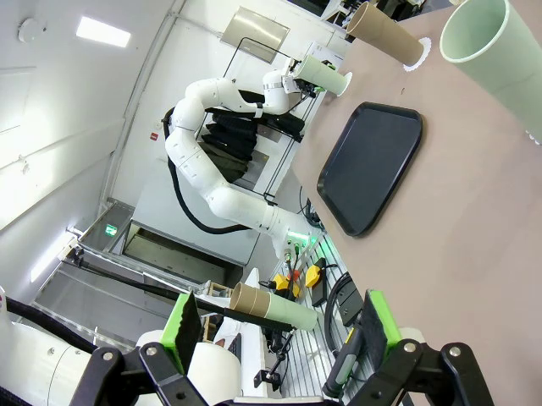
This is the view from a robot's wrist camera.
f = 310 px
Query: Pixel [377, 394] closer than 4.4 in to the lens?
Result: Yes.
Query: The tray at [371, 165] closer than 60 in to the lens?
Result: Yes.
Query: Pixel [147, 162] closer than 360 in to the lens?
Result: Yes.
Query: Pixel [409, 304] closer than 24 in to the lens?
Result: Yes.
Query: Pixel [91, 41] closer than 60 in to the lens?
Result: No.
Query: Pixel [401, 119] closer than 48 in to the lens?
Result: Yes.
